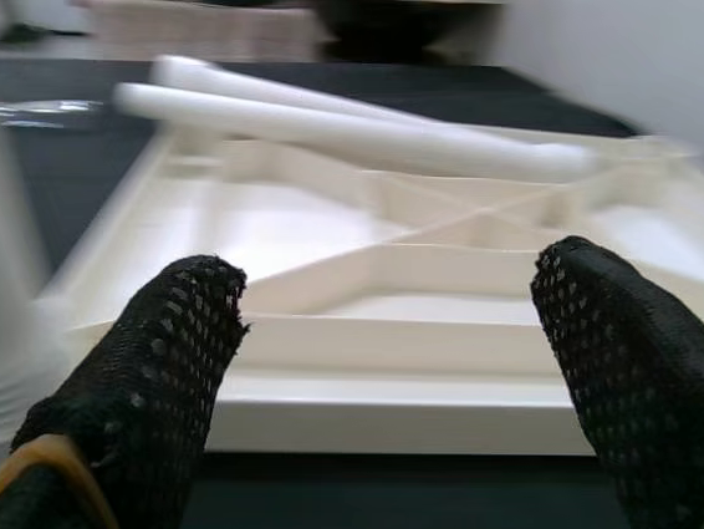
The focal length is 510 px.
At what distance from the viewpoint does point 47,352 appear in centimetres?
15.1

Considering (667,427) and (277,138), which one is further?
(277,138)

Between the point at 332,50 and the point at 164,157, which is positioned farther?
the point at 332,50

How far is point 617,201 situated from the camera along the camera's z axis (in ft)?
1.247

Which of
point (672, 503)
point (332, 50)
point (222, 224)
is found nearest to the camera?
point (672, 503)

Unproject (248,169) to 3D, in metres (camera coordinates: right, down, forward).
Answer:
(-0.075, -0.069, 0.356)

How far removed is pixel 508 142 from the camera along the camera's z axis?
35.7cm

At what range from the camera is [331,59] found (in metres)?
0.863

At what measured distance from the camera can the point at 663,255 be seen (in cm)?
31.6

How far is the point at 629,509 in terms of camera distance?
70mm

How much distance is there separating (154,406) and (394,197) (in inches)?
10.83

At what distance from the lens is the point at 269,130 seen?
366mm

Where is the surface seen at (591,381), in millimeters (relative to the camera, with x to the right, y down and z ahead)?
(38, 19, 79)

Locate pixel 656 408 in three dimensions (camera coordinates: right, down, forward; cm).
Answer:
(4.0, 1.9, 6.5)

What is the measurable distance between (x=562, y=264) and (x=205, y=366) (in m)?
0.065

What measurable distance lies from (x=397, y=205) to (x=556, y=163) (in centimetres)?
12.1

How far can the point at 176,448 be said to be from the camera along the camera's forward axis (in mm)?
67

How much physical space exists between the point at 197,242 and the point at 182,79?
178 millimetres

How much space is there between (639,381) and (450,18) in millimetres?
887

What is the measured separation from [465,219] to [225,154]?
0.182m

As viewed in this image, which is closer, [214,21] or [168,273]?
[168,273]

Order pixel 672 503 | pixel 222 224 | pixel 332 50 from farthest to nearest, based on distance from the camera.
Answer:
pixel 332 50
pixel 222 224
pixel 672 503

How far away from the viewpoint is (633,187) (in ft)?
1.254
